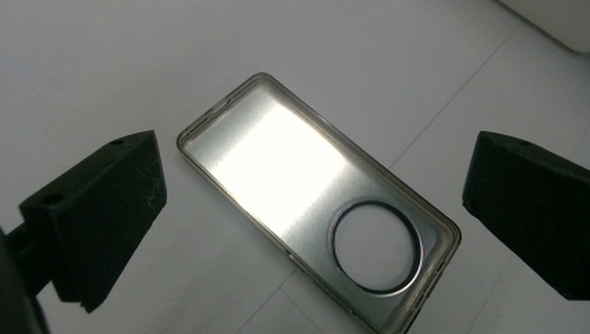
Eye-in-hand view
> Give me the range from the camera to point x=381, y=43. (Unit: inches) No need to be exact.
Roughly 10 in
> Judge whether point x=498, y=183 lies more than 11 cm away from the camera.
No
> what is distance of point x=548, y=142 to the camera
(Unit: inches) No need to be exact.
Roughly 9 in
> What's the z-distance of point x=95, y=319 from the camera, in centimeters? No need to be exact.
Roughly 15 cm
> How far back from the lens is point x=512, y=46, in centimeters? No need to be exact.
Roughly 26 cm
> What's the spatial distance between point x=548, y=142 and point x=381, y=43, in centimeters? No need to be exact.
Roughly 15 cm
